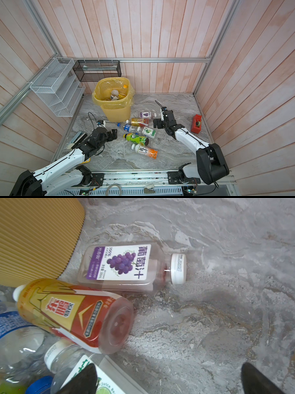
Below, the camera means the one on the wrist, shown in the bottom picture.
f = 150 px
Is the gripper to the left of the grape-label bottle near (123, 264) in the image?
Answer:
nope
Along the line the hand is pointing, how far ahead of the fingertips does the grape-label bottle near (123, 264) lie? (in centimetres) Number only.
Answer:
14
